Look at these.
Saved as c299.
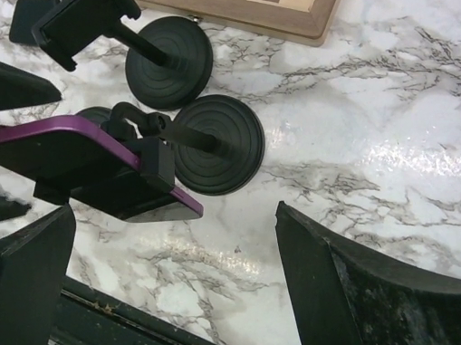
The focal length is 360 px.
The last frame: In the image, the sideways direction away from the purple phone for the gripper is right.
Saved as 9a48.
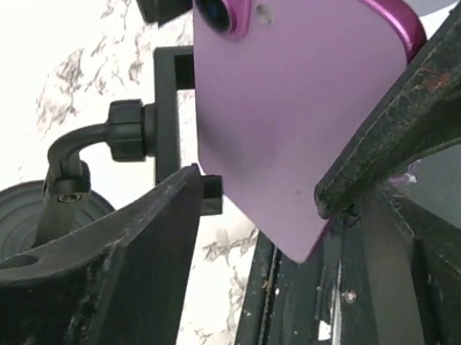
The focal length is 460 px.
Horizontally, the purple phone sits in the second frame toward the right.
